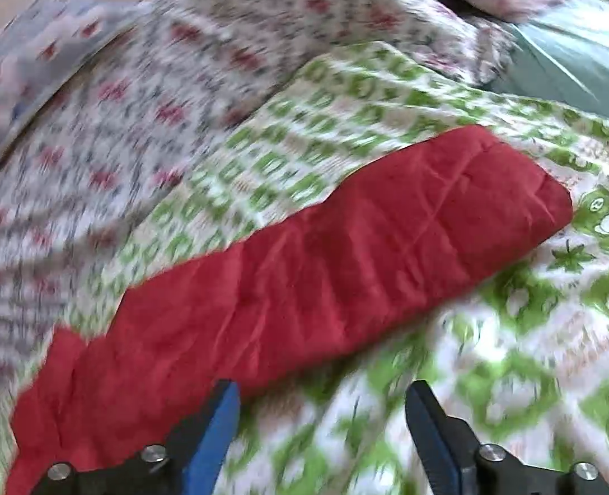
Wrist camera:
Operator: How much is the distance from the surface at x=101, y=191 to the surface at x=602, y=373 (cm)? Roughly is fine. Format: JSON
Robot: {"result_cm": 61}
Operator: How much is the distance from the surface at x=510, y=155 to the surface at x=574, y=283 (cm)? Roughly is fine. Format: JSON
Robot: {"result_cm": 8}
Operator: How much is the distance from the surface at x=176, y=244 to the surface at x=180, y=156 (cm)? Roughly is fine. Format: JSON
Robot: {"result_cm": 17}
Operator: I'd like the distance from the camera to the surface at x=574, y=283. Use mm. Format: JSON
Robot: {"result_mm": 130}
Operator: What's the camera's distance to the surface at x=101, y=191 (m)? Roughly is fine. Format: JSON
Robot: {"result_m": 0.48}
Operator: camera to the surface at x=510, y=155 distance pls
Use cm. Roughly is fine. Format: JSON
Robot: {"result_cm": 17}
